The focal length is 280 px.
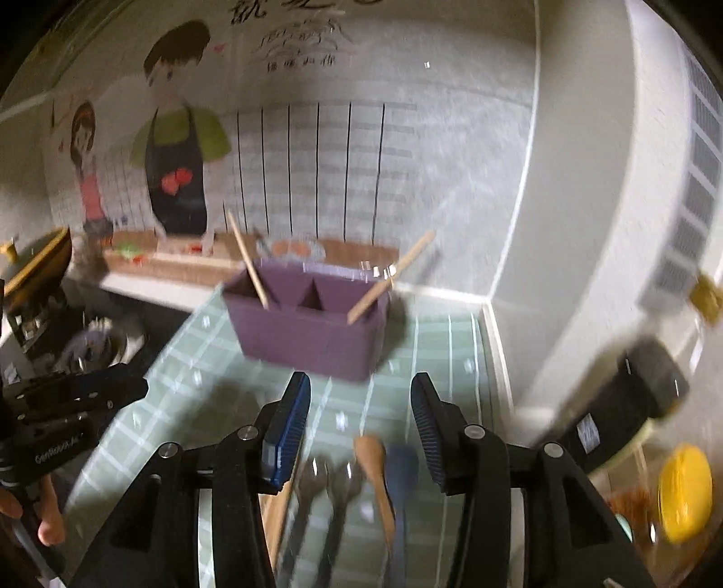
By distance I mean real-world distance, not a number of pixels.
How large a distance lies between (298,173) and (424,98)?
7.54 inches

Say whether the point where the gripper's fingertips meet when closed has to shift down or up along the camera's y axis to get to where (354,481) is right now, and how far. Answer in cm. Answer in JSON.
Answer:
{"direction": "down", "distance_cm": 13.4}

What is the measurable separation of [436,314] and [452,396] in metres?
0.141

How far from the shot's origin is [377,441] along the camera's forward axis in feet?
0.875

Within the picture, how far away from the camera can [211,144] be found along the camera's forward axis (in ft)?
1.066

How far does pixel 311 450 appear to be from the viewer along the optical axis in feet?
0.853

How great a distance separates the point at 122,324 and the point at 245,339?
22.7cm

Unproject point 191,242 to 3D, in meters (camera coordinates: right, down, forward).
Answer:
(-0.317, -0.121, 0.443)

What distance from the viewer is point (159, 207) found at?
0.408m

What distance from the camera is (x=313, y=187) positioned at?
13.73 inches

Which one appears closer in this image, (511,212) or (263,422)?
(263,422)

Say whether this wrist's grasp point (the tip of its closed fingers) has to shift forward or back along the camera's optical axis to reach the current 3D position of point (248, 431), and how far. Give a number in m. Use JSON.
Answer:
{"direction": "back", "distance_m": 0.055}

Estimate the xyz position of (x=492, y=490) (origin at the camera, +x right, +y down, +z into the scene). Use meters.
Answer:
(0.031, 0.043, 0.049)

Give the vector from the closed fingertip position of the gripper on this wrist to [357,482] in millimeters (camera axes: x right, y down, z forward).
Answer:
(-4, 135, 104)

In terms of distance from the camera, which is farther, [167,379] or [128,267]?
[128,267]

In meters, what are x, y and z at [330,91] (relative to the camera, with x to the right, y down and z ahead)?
(-0.036, -0.264, 0.264)

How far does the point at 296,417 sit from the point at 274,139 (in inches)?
14.12

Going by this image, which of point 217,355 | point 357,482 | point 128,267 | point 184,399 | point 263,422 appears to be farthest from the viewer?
point 128,267

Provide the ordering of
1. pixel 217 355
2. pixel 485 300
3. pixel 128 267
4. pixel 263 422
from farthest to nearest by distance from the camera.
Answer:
pixel 128 267 → pixel 485 300 → pixel 217 355 → pixel 263 422

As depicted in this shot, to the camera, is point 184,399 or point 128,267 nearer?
point 184,399

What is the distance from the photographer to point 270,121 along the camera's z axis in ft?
0.973

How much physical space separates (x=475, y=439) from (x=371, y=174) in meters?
0.329

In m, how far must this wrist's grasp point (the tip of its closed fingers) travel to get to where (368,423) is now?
0.187

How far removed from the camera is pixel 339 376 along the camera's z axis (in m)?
0.333

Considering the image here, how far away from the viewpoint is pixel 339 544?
18.1cm

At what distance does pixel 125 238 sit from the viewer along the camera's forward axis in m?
0.471

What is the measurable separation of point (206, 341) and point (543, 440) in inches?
18.44
